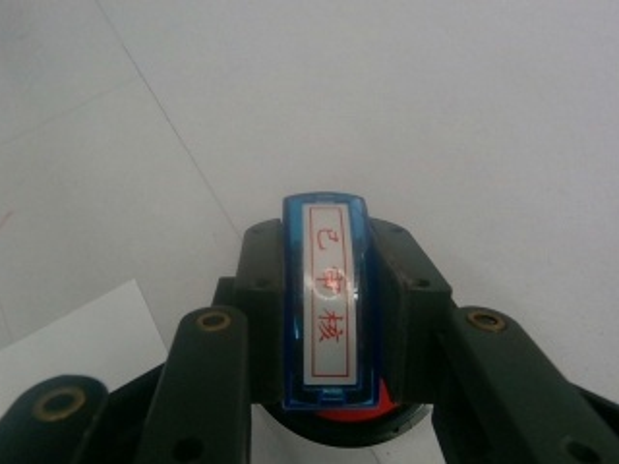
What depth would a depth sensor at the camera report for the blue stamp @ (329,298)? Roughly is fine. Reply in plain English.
About 8 cm from the camera.
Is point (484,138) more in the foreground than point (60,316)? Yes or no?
No.
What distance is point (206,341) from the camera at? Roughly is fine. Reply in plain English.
Its depth is about 6 cm.
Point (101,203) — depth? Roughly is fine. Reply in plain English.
17 cm.
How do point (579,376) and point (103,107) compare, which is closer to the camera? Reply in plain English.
Point (579,376), it seems.
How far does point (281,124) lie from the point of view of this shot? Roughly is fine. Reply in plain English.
It's about 18 cm away.
